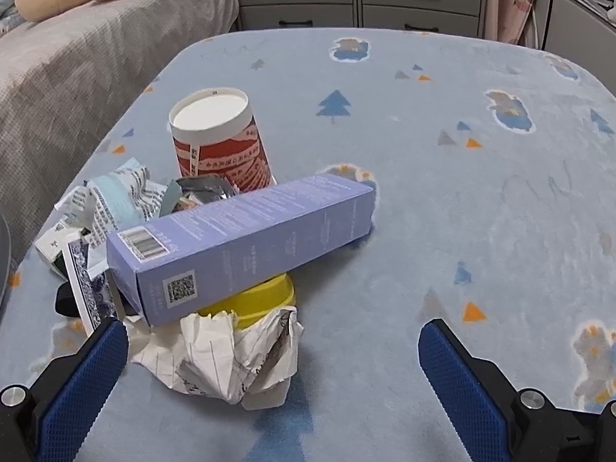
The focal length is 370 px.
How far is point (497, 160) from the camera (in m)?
0.274
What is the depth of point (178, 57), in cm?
50.4
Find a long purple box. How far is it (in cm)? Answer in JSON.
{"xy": [176, 265], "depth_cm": 14.5}
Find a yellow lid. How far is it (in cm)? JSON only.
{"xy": [272, 294], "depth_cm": 17.9}
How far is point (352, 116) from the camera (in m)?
0.337
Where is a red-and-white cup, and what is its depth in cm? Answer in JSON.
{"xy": [215, 134], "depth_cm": 21.0}
